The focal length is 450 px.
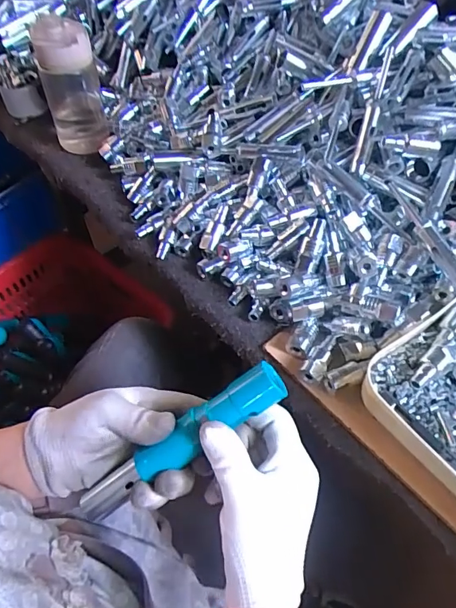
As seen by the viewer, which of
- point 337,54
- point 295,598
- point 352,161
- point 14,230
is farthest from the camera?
point 14,230

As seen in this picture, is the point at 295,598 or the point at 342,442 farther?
the point at 342,442

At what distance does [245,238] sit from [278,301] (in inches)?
2.99

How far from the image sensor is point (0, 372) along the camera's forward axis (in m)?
0.846

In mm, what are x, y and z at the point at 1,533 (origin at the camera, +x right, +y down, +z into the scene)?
(-139, 141, 277)

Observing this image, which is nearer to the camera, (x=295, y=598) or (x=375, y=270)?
(x=295, y=598)

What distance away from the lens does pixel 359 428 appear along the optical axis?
39.2 centimetres

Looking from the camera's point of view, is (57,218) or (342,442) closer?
(342,442)

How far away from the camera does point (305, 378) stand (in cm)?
41.2

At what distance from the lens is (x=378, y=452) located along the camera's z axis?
0.379 meters

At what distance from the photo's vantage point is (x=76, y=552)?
308 millimetres

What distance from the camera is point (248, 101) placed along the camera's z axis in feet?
1.769

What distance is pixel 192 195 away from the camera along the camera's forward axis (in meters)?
0.533

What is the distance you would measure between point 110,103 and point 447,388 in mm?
615

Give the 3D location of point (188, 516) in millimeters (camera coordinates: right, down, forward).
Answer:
(-67, 360, 765)

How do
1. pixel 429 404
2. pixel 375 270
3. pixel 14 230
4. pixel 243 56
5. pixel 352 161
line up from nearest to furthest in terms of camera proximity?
pixel 429 404 < pixel 375 270 < pixel 352 161 < pixel 243 56 < pixel 14 230

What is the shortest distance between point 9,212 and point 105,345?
571 millimetres

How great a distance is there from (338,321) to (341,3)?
357 millimetres

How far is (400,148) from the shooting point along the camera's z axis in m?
0.430

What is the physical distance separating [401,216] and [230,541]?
1.085 feet

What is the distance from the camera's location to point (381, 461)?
14.77 inches

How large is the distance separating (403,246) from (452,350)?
109 millimetres

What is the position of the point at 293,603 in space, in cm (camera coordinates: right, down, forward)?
(4.0, 18.5, 27.9)
